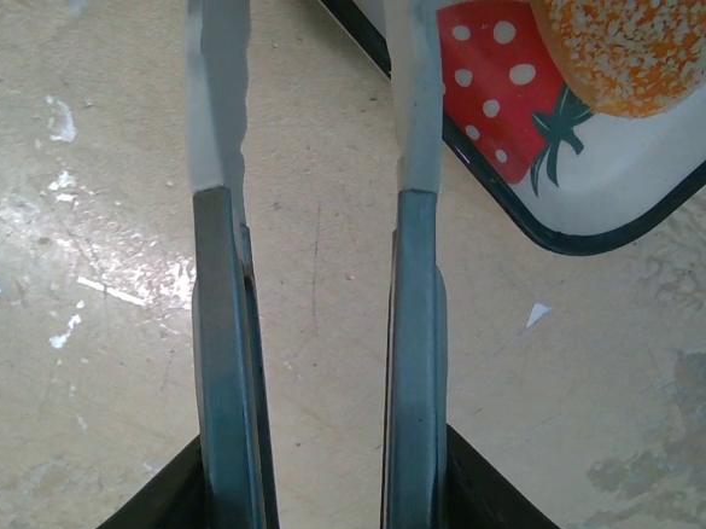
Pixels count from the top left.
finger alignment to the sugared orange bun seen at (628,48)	83 millimeters to the right, 71 millimeters up
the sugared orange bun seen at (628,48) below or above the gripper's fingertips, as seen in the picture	above
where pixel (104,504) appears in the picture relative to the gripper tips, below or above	below
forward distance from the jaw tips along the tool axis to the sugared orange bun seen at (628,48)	77 millimeters
